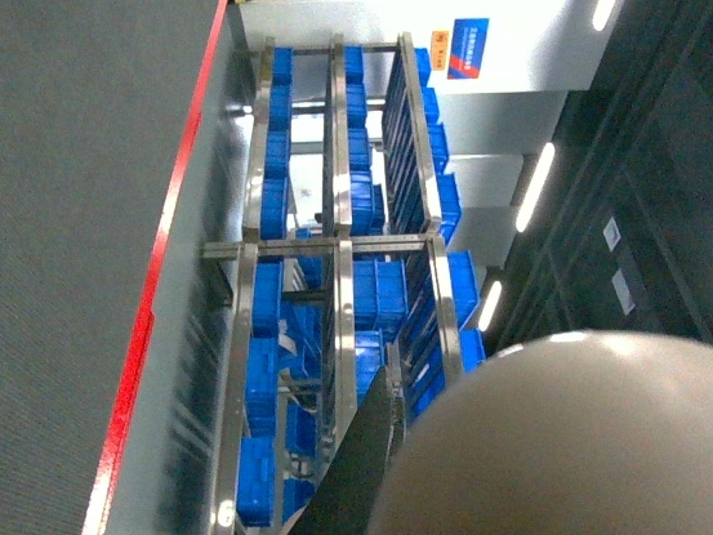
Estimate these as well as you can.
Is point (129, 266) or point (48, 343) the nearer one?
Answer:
point (48, 343)
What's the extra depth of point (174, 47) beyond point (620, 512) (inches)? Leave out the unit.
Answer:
18.2
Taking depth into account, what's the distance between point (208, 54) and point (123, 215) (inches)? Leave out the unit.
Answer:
14.1
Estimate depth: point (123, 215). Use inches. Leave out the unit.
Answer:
15.1
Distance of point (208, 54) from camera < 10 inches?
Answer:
nope
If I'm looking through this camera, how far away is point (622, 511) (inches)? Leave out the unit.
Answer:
2.4
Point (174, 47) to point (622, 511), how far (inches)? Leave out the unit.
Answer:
22.2
